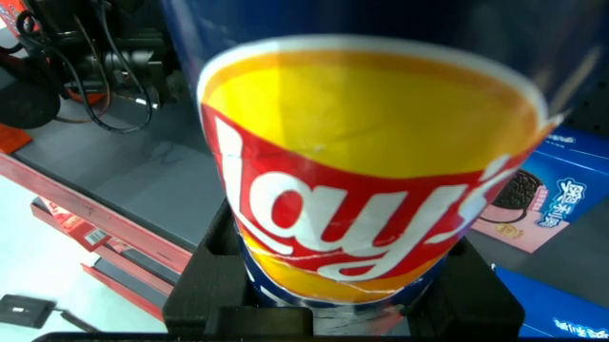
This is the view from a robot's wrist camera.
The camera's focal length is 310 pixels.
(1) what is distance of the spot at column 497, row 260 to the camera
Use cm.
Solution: 32.8
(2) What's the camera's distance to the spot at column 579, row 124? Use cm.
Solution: 32.0
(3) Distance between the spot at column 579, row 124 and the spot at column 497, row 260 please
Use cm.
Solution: 16.5
